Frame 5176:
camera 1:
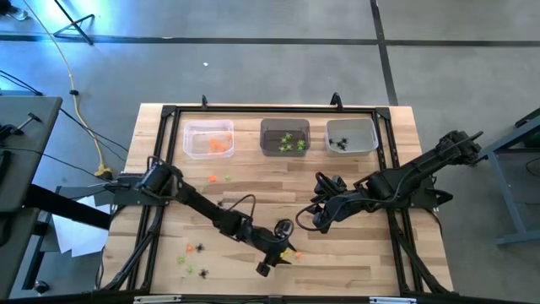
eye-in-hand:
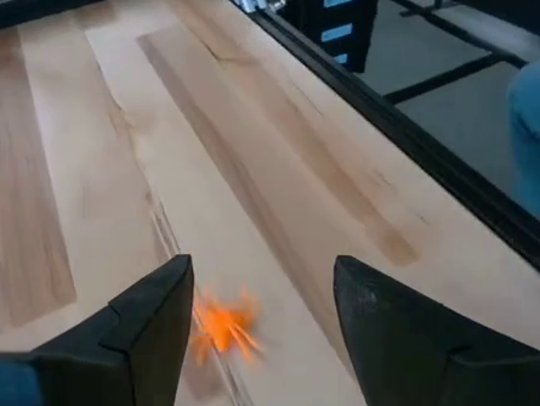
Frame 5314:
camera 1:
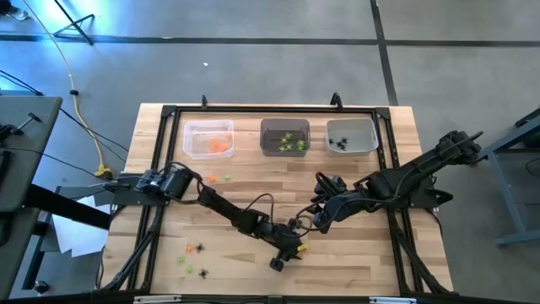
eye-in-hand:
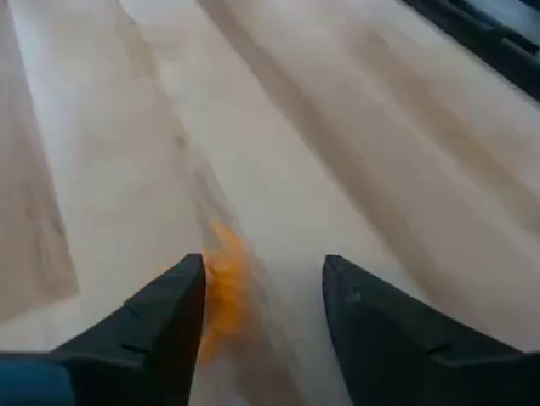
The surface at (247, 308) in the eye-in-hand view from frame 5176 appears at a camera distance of 6.6 inches.
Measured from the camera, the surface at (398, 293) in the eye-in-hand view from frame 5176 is 3.3 inches away.
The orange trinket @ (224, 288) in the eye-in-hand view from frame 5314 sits 4.4 inches from the camera.
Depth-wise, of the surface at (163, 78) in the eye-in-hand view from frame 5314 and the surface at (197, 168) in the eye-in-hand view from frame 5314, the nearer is the surface at (197, 168) in the eye-in-hand view from frame 5314.
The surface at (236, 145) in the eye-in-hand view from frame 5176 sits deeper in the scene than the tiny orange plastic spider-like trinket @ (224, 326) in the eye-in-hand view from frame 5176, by 2.8 inches.
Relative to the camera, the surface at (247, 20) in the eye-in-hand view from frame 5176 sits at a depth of 13.0 inches.
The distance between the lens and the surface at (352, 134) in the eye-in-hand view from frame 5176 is 9.3 inches.
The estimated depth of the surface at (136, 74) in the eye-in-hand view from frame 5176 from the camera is 11.2 inches.
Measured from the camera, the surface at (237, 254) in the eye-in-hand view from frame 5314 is 4.6 inches away.
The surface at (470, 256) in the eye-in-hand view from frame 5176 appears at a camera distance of 7.2 inches.
